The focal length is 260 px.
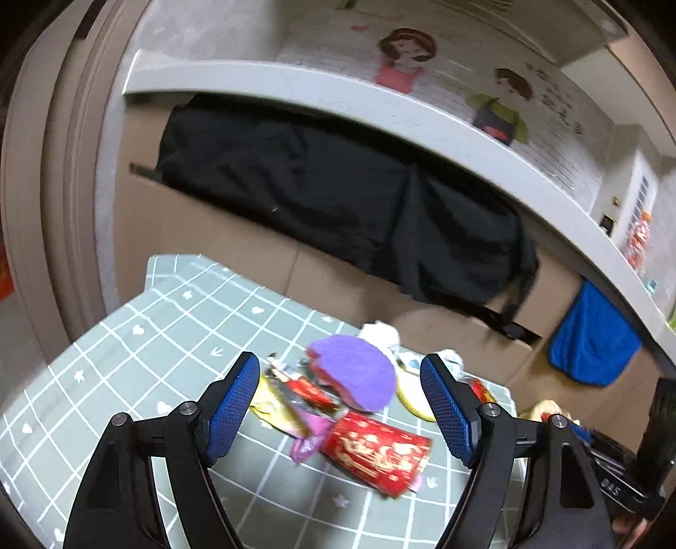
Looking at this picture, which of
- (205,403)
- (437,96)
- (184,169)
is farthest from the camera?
(437,96)

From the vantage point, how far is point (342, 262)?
0.373m

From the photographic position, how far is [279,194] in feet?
1.081

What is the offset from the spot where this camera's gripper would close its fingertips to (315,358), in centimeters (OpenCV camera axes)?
(-2.4, 4.1, 12.8)

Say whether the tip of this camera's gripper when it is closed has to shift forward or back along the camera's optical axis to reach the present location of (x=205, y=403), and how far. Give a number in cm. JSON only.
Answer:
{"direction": "back", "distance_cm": 5.9}

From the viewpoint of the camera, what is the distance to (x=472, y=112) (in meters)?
0.652

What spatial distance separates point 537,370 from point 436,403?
454 millimetres

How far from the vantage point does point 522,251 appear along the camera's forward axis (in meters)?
0.280

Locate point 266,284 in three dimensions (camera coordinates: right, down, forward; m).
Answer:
(-0.118, 0.000, 0.415)

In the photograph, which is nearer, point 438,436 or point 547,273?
point 438,436

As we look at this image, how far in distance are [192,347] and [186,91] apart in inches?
15.79

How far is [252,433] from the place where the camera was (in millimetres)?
206

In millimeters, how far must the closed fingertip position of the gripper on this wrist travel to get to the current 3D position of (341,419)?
108

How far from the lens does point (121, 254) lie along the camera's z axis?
0.476 m

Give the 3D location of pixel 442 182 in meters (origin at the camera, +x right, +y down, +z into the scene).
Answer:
(0.131, -0.129, 0.291)

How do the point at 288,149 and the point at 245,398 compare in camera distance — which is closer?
the point at 245,398

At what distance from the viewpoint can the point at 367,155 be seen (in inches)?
11.55

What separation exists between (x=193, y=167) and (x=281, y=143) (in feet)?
0.532

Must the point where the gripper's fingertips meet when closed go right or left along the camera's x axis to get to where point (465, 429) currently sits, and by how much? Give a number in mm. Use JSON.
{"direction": "right", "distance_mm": 39}

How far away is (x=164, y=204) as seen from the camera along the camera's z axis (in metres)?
0.396

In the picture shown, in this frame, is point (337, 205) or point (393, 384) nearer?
point (393, 384)

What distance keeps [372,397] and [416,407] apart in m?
0.077

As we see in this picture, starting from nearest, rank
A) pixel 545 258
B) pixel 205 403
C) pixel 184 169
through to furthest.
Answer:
pixel 205 403
pixel 545 258
pixel 184 169

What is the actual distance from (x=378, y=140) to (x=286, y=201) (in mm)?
146

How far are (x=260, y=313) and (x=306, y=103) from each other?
29.0 cm

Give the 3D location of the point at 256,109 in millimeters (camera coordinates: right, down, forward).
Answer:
(-118, -252, 299)

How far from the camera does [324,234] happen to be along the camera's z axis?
1.134 ft
